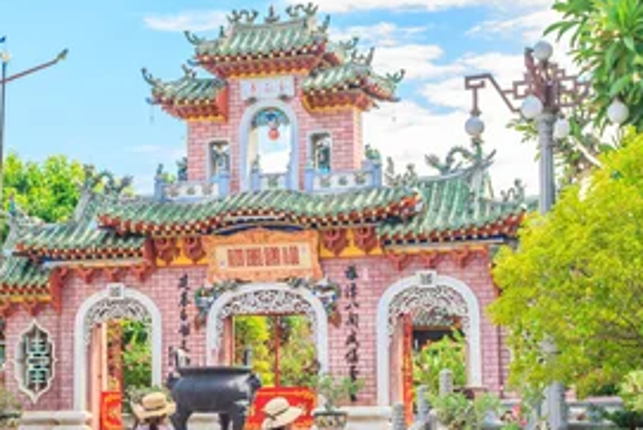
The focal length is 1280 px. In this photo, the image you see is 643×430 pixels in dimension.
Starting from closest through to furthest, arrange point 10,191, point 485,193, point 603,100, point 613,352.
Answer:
point 613,352, point 603,100, point 485,193, point 10,191

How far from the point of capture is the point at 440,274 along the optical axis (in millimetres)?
22306

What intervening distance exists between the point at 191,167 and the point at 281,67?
8.52ft

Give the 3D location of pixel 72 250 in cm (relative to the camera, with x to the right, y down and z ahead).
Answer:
(-456, 65, 2321)

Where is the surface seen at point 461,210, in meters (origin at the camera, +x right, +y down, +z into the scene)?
(2.40, -0.07, 22.19)

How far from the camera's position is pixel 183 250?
76.8ft

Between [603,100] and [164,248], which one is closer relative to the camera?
[603,100]

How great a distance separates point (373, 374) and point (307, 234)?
2.73 m

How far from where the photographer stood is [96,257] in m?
23.4

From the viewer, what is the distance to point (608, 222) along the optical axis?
8.69m

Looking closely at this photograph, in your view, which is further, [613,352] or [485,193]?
[485,193]

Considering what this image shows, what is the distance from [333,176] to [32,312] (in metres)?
6.25

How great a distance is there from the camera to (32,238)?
23421 millimetres

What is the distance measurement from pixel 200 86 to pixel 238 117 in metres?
1.11

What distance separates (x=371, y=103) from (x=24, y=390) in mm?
8480

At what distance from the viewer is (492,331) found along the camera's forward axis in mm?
21760

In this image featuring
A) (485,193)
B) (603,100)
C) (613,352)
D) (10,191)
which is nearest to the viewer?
(613,352)

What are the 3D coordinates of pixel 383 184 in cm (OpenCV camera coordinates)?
(109, -54, 2289)

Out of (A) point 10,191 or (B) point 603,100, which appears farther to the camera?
(A) point 10,191

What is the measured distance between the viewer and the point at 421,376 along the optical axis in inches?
535

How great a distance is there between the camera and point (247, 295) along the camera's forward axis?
2320cm

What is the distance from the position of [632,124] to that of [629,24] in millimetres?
1126

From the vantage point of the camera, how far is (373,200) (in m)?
22.3
